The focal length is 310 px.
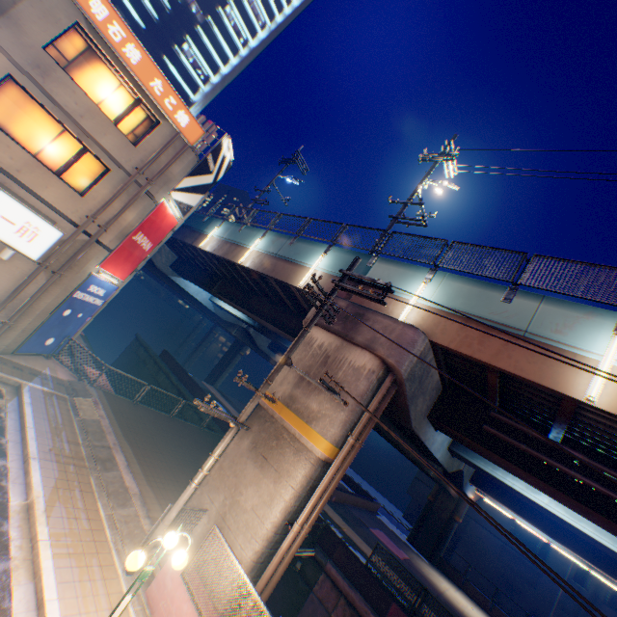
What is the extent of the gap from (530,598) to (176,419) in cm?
4183

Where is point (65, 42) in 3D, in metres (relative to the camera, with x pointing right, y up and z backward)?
(-8.77, 9.57, -11.12)

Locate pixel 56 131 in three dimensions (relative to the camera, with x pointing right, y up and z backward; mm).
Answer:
(-9532, 6689, -11664)

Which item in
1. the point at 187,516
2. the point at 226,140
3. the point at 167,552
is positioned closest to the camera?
the point at 167,552

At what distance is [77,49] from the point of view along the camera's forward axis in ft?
37.3

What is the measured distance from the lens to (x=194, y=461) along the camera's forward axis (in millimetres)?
14727

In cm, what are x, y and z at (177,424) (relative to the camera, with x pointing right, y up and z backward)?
(-746, -663, -1761)

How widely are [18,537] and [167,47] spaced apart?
1814 inches

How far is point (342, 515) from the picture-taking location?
77.5ft

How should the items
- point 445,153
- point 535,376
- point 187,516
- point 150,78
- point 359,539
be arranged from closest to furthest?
1. point 535,376
2. point 187,516
3. point 150,78
4. point 445,153
5. point 359,539

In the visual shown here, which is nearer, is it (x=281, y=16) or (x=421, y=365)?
(x=421, y=365)

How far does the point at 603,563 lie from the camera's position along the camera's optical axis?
18.3 meters

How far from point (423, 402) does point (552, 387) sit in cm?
419

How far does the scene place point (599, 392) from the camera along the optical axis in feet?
23.0

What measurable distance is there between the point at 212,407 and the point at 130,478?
17.5 ft

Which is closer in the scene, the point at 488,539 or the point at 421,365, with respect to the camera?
the point at 421,365

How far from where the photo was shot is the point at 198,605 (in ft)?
20.5

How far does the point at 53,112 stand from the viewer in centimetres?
1105

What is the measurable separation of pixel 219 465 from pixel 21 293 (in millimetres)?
10218

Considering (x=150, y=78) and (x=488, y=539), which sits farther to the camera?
(x=488, y=539)

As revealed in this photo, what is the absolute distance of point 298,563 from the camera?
46.7ft

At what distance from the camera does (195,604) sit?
625cm

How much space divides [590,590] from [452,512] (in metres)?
18.0
